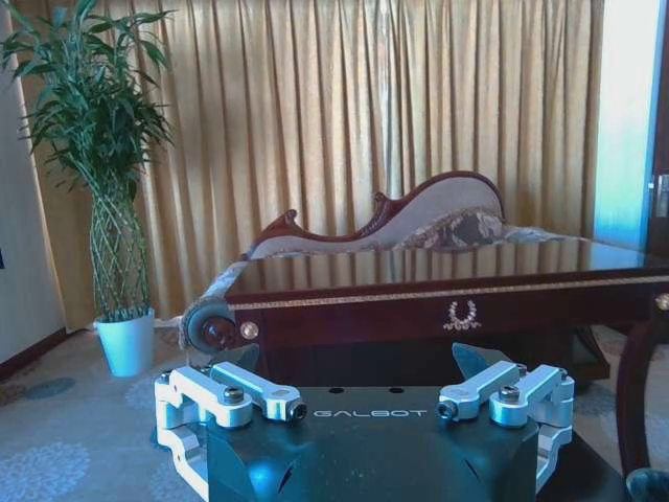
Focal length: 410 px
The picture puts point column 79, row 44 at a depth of 2.13 metres.
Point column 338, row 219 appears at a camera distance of 3.15 metres.
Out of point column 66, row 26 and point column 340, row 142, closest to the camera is point column 66, row 26.
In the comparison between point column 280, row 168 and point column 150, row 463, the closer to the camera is point column 150, row 463.
